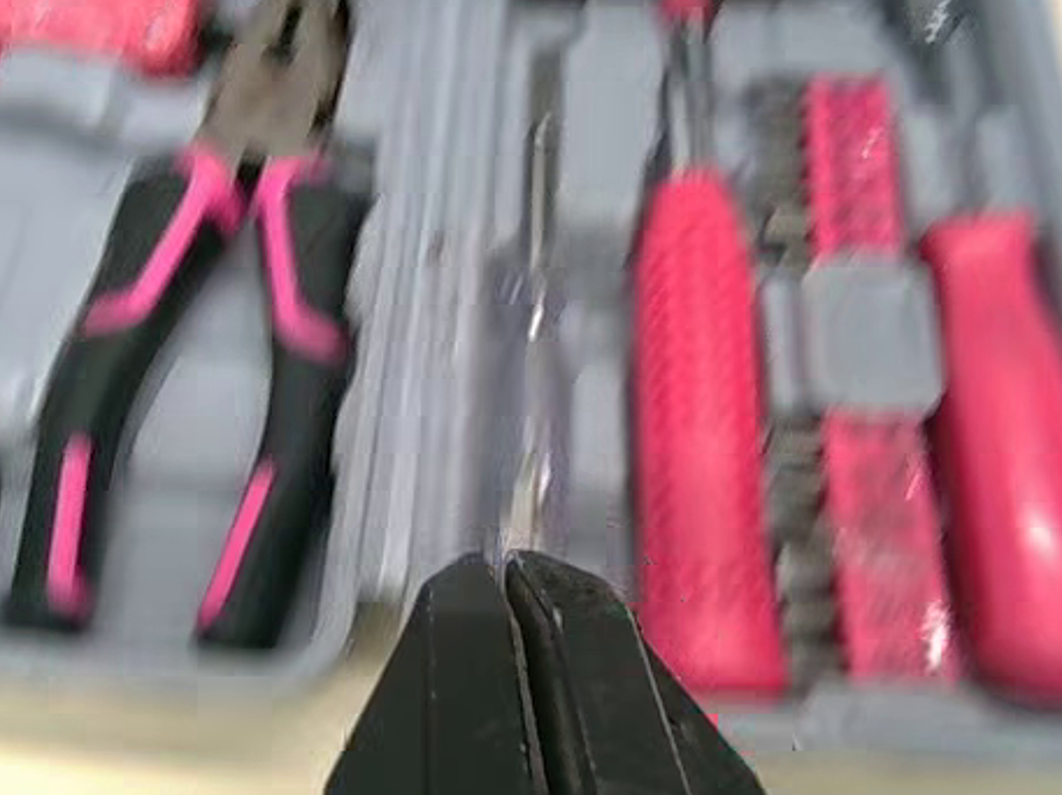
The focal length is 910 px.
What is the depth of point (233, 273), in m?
0.180
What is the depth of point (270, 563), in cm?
14.8
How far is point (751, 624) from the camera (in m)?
0.140
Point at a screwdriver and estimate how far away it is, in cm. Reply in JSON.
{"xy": [707, 596], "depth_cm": 14.2}
